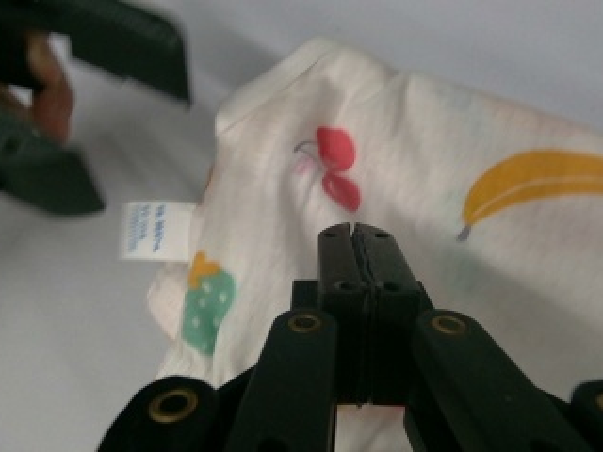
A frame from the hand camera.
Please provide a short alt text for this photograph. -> A black robotic gripper is positioned over a printed cloth lying on a pale surface.
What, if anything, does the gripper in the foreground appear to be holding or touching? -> The gripper's jaws are closed over a piece of printed fabric, but it is not clear whether they are touching or holding it.
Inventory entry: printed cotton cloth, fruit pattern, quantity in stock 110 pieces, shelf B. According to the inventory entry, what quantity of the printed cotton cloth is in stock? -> 110 pieces
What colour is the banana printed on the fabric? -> Yellow-orange
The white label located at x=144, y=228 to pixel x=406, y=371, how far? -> 9.9cm
